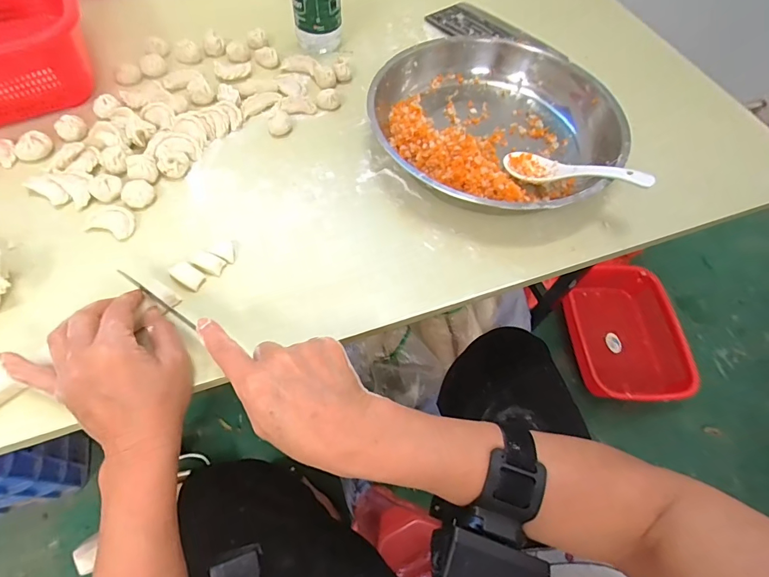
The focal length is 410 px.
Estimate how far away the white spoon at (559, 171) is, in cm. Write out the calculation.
Opposite edges: (502, 163), (650, 187)
Physical size across the line of sight ~ 15.0 cm
Size in pixels = sqrt((650 - 502)**2 + (187 - 163)**2) = 150 px
Distance from the camera = focal length * physical size / size in pixels = 410 * 15.0 / 150 = 41.0 cm
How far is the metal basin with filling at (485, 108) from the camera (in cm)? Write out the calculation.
Opposite edges: (367, 95), (630, 153)
Physical size across the line of sight ~ 29.3 cm
Size in pixels = sqrt((630 - 367)**2 + (153 - 95)**2) = 269 px
Distance from the camera = focal length * physical size / size in pixels = 410 * 29.3 / 269 = 44.7 cm
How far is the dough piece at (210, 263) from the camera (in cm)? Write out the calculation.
Opposite edges: (191, 256), (221, 274)
Physical size across the line of sight ~ 3.1 cm
Size in pixels = sqrt((221 - 191)**2 + (274 - 256)**2) = 35 px
Distance from the camera = focal length * physical size / size in pixels = 410 * 3.1 / 35 = 36.3 cm
